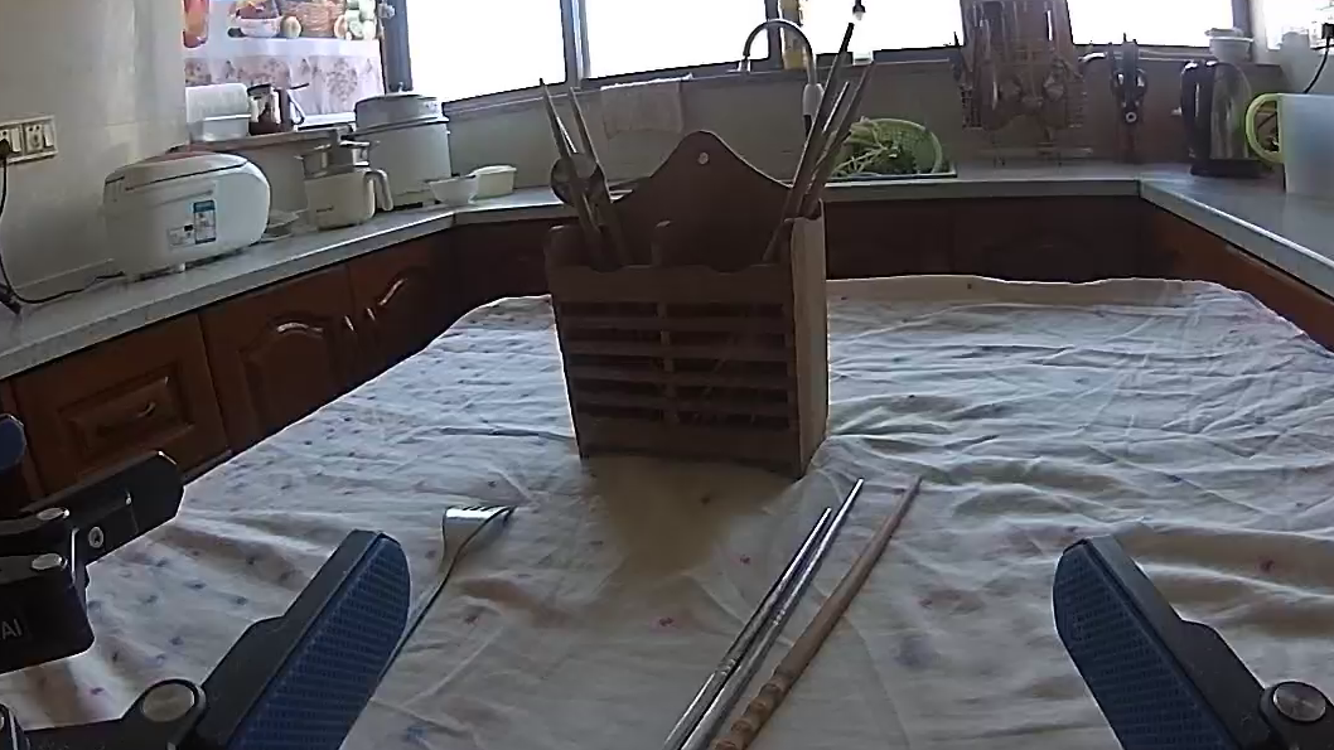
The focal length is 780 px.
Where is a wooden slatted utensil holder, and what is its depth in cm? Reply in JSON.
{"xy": [699, 348], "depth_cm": 41.4}
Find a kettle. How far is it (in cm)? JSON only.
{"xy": [1217, 92], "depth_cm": 120.2}
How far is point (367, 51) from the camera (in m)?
2.245
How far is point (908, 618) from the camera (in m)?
0.278
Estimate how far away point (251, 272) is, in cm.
110.4
